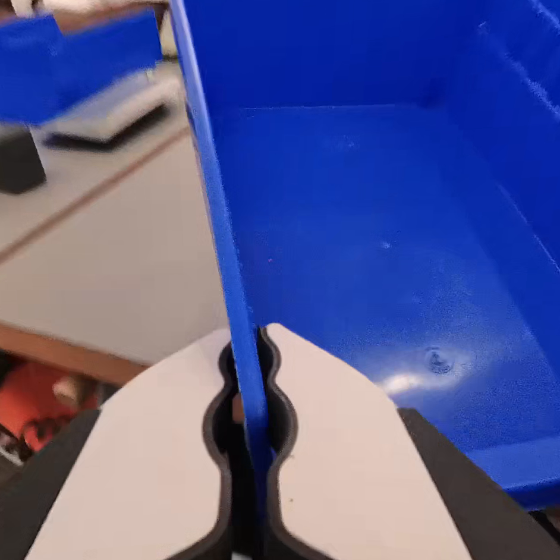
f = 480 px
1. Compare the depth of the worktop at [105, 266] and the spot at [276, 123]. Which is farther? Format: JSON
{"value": "worktop at [105, 266]"}
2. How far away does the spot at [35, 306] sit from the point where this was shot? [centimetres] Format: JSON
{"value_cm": 34.3}
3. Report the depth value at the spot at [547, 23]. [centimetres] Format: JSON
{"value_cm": 29.5}
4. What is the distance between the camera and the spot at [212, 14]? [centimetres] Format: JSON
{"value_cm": 30.0}
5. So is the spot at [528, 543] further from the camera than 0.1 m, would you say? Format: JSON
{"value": false}
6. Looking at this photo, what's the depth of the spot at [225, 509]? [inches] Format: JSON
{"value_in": 2.7}
